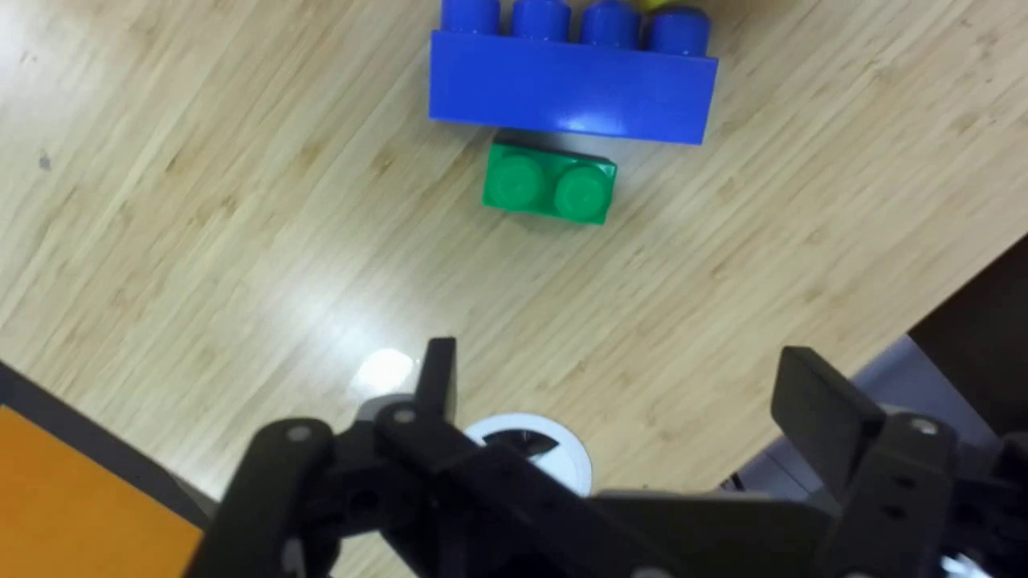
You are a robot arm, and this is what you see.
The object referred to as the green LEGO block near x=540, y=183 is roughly 5.8 cm long.
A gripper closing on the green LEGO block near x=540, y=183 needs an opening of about 3.0 cm.
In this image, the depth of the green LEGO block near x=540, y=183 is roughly 26.8 cm.
